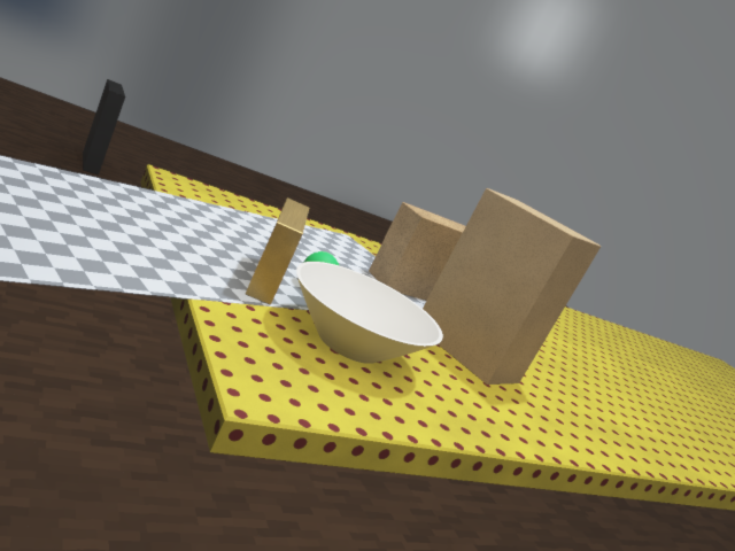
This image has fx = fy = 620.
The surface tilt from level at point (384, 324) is 47°.
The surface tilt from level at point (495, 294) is 90°.
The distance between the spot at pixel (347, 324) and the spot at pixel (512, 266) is 22.6 cm.
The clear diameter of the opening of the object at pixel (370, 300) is 14.3 cm.
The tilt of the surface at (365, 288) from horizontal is 51°.
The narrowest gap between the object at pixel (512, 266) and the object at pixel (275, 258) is 16.8 cm.
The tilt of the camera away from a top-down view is 75°.
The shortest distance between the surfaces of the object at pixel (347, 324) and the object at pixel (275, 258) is 0.9 cm.
